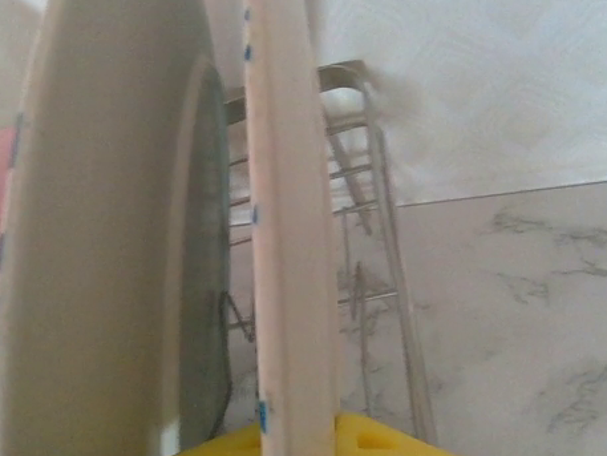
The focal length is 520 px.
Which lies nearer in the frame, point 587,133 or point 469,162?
point 587,133

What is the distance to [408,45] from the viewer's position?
23.8cm

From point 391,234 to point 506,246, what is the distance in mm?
65

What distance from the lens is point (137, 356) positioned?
0.08 m

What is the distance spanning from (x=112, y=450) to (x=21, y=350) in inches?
0.91

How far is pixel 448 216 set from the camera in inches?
12.47

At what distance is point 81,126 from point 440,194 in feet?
0.89

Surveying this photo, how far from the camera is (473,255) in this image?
0.29m

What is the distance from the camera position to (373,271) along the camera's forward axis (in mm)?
313

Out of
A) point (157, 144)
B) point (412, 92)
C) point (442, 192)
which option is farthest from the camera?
point (442, 192)

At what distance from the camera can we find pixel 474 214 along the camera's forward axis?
31.0 centimetres

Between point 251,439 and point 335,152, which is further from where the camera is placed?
point 335,152

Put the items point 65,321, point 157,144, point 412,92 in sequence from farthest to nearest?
point 412,92 → point 157,144 → point 65,321

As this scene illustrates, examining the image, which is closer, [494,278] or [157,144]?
[157,144]

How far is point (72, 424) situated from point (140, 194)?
0.04 metres

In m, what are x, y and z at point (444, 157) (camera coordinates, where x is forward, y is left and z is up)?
(0.293, -0.079, 0.039)

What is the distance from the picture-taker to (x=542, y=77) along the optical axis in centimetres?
24.1

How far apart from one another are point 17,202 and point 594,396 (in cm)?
25.1

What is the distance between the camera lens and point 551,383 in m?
0.24

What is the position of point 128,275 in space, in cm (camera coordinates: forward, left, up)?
(8.3, 2.8, -0.8)

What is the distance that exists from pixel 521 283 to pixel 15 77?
0.30 meters

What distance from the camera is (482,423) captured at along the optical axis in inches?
9.64

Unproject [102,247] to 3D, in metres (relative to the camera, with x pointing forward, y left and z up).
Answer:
(0.077, 0.029, -0.003)
